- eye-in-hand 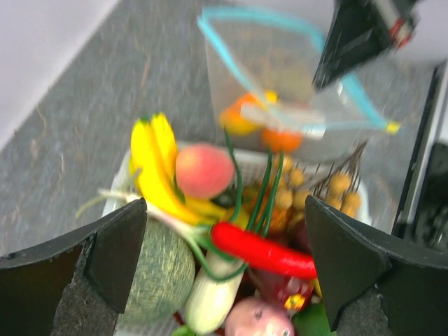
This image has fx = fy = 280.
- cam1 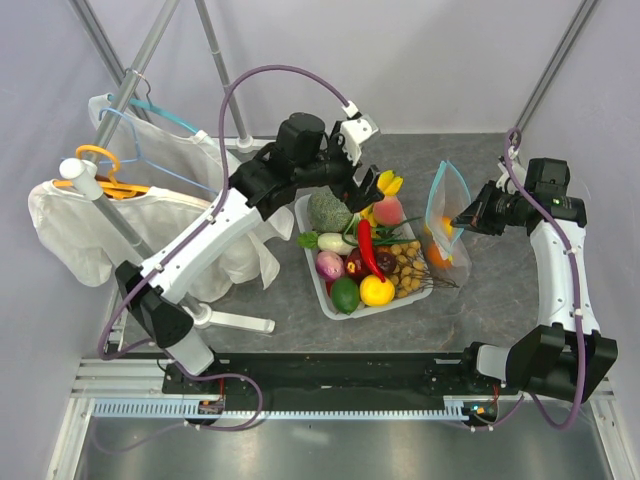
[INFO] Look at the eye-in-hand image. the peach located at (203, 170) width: 2.9 inches
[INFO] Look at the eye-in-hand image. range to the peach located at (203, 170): 13.0 inches
